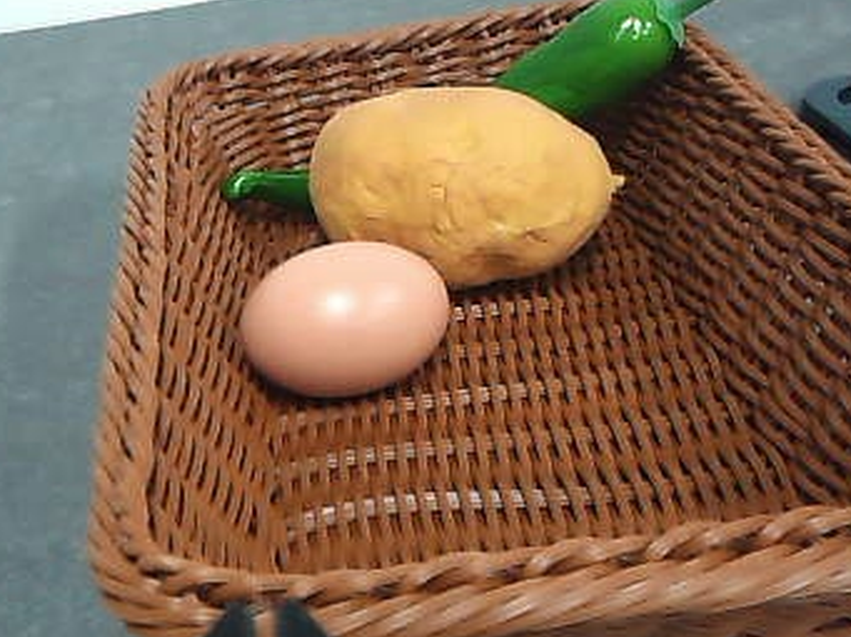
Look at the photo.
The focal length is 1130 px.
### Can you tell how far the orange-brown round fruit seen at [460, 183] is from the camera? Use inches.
Somewhere near 13.1 in.

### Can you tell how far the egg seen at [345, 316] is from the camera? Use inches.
Somewhere near 12.2 in.

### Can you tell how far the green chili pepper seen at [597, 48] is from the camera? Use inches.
Somewhere near 14.9 in.

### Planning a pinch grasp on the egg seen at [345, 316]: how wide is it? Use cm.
5.8 cm wide.

